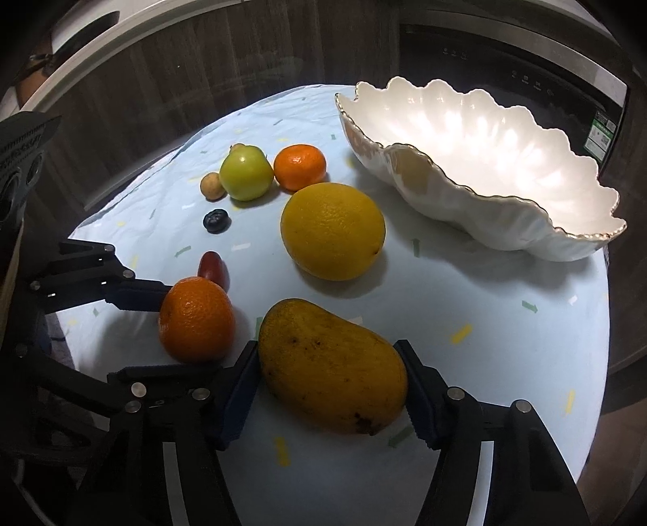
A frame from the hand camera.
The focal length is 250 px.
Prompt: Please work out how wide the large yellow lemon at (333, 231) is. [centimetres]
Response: 5.6 centimetres

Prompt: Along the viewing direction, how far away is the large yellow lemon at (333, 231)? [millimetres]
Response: 116 millimetres

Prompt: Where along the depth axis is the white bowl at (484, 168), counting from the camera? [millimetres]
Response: 205 millimetres

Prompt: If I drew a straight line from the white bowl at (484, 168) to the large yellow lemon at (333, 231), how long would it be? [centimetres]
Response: 20.6 centimetres

